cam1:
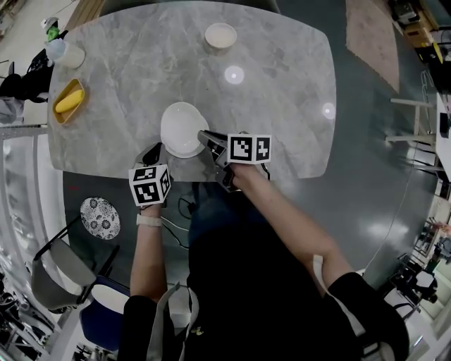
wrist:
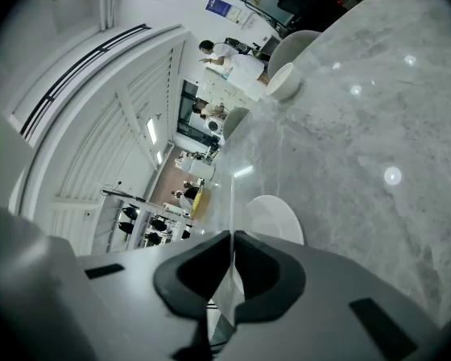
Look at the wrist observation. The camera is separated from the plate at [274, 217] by 16 cm.
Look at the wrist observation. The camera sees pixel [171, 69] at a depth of 251 cm.
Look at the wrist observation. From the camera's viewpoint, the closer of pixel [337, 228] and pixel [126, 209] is pixel [337, 228].
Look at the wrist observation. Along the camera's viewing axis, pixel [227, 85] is 237 cm out.
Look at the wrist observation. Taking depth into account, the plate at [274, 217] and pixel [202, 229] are 40 cm apart.
